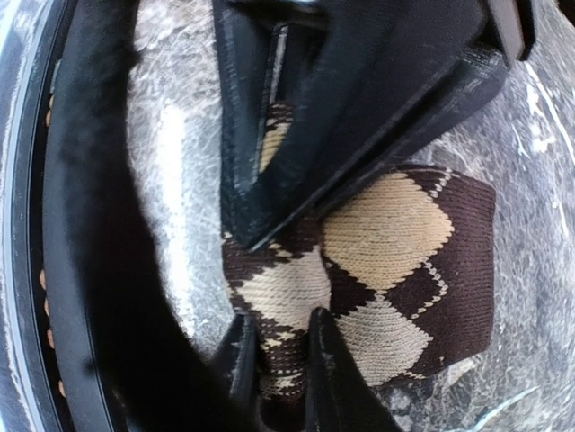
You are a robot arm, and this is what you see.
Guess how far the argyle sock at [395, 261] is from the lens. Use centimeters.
8.4
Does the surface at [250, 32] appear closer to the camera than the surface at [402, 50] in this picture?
no
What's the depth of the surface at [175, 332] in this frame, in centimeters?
10.0
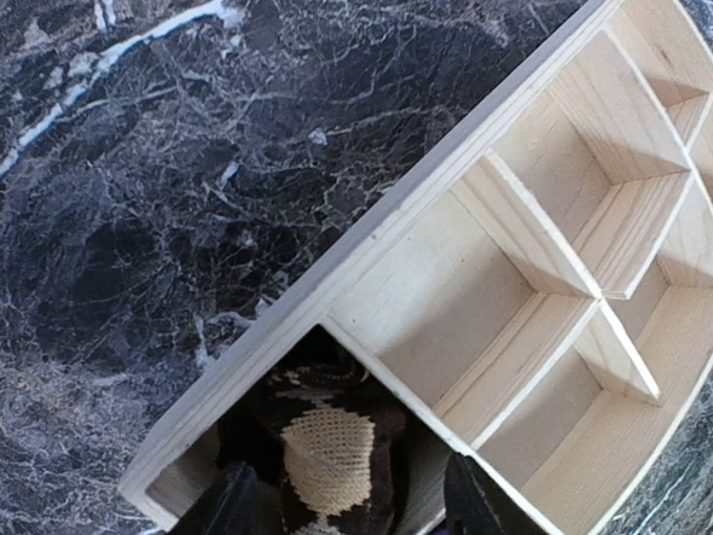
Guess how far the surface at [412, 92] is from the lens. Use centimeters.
16.3
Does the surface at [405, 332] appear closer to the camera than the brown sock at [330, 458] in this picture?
no
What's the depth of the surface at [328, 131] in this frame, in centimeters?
15.6
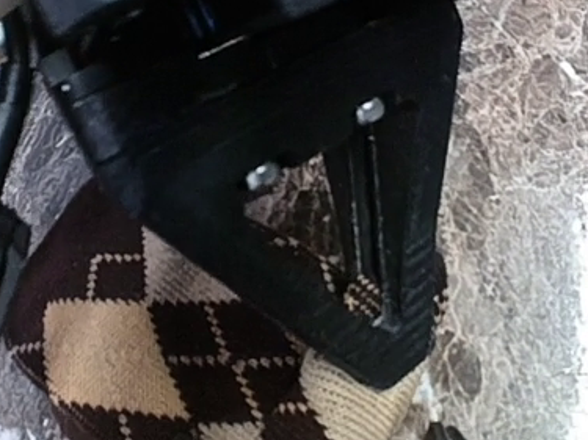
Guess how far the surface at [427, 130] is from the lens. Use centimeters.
9.3
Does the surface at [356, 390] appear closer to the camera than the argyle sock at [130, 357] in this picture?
yes
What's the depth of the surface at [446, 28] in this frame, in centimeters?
8.7
